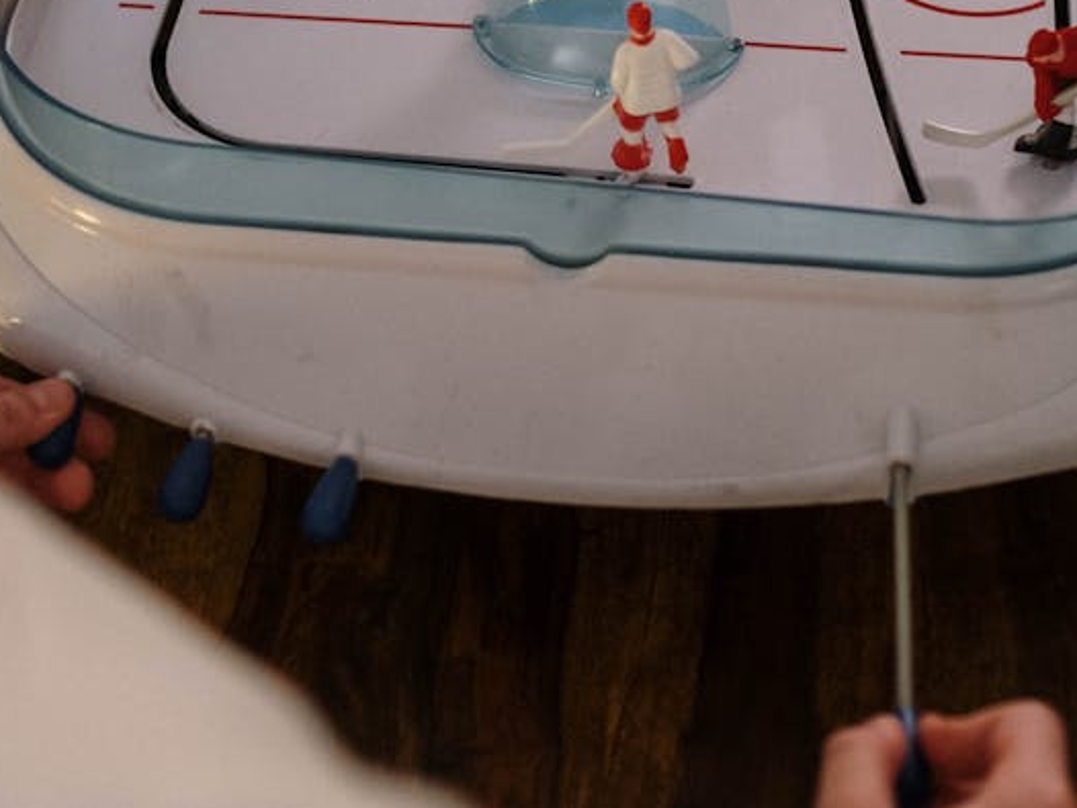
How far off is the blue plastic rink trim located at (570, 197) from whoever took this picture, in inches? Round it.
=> Close to 50 in.
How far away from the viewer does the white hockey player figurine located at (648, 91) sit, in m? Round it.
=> About 1.28 m from the camera.
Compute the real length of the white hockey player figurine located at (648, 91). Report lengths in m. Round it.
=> My estimate is 0.06 m.
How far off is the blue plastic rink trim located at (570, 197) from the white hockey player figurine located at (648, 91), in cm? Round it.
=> Best guess: 5 cm.
